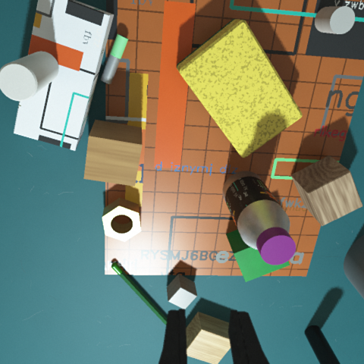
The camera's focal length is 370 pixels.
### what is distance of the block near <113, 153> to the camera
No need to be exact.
Along the camera's viewing axis, the block near <113, 153> is 324 millimeters out.

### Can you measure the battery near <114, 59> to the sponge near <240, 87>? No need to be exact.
The actual distance between the battery near <114, 59> and the sponge near <240, 87> is close to 116 millimeters.

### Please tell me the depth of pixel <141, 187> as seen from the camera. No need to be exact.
The estimated depth of pixel <141, 187> from the camera is 399 millimeters.

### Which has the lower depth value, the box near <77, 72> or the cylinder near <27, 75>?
Comparing the box near <77, 72> with the cylinder near <27, 75>, the nearer to the camera is the cylinder.

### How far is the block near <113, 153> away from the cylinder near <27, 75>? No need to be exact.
A string stretched from the block near <113, 153> to the cylinder near <27, 75> would measure 111 millimeters.

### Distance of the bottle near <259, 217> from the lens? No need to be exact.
The range from the camera to the bottle near <259, 217> is 326 millimeters.

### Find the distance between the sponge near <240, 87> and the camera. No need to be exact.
Relative to the camera, the sponge near <240, 87> sits at a depth of 331 millimeters.

